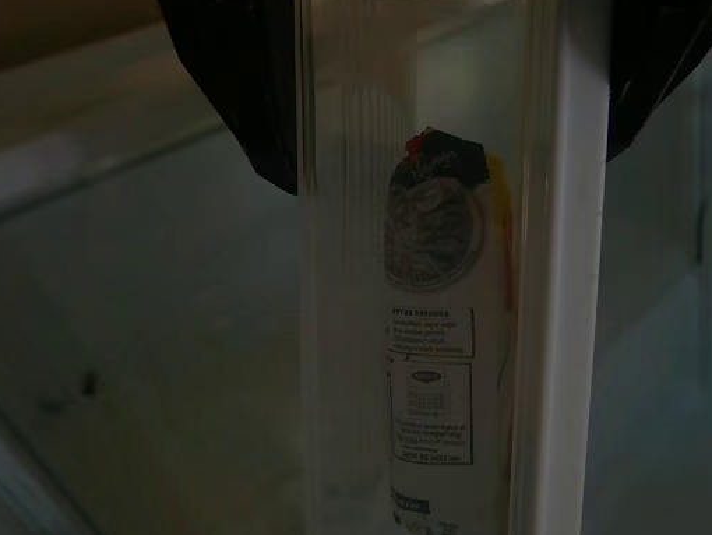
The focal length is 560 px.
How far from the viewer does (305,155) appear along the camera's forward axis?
95mm

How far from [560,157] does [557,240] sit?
0.012 m

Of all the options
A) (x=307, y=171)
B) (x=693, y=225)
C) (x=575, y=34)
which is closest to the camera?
(x=575, y=34)

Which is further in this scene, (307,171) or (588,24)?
(307,171)

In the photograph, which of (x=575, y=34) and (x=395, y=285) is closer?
(x=575, y=34)

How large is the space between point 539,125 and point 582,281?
2.5 cm

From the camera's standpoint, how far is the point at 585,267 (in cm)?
8.1

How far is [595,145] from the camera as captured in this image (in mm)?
73

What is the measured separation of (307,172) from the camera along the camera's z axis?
97mm

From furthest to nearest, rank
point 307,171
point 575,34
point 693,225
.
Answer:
point 693,225 > point 307,171 > point 575,34

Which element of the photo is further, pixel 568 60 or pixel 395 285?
pixel 395 285

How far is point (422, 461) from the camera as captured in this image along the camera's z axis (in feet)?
0.372

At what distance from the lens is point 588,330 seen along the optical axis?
3.46 inches

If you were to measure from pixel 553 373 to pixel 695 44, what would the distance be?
0.050m

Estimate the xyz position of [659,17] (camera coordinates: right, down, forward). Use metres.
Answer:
(0.037, -0.031, 0.066)

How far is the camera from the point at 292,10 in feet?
0.254

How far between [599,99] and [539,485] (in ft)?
0.202

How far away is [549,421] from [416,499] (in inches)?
1.65

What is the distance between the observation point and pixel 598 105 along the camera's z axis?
0.071 m

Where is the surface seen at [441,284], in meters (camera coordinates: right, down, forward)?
(0.015, 0.003, 0.098)

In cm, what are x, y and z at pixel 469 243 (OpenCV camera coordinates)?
(1.9, -0.4, 9.2)

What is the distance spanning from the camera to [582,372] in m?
0.089
